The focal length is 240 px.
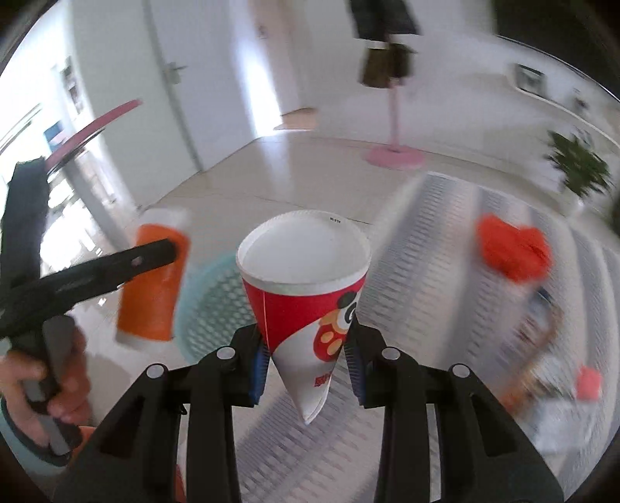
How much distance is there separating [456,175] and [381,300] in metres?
1.271

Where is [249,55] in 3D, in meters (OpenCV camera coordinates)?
(-0.600, -1.954, 1.727)

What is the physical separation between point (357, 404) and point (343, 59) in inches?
72.05

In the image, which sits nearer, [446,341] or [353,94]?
[446,341]

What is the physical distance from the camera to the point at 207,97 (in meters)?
1.552

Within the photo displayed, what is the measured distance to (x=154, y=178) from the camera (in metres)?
1.526

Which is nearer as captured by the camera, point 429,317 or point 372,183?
point 429,317

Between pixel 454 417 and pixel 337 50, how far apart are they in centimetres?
186.1

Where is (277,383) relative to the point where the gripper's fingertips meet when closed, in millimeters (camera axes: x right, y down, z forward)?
(-35, 102, 93)

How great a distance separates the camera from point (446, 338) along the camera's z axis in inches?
8.76

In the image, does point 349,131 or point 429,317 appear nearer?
point 429,317

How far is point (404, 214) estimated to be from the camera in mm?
373

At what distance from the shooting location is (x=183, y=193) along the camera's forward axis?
5.234 ft

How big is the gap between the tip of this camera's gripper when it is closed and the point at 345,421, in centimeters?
14.0

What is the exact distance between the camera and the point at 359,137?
1.654 metres

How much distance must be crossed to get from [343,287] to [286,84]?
3.448 m

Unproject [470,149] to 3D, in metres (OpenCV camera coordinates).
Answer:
(1.065, -0.676, 1.215)

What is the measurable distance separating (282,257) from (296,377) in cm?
5.5

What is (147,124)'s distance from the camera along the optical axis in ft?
4.259

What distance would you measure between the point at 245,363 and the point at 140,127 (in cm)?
196.8

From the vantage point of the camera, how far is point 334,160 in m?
1.472

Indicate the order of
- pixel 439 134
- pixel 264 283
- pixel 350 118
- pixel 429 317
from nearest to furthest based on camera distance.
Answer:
pixel 264 283 → pixel 429 317 → pixel 439 134 → pixel 350 118

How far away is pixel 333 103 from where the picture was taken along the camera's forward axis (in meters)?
1.561

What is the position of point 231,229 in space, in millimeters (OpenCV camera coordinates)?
(-382, -108, 1122)

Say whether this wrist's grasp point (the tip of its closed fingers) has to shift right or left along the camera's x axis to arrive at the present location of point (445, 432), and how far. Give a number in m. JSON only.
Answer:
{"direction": "right", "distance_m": 0.040}

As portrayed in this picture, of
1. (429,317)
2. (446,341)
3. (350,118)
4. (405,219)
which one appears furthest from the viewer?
(350,118)

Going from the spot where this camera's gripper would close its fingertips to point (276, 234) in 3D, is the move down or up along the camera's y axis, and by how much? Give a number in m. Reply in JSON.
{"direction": "up", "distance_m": 0.043}
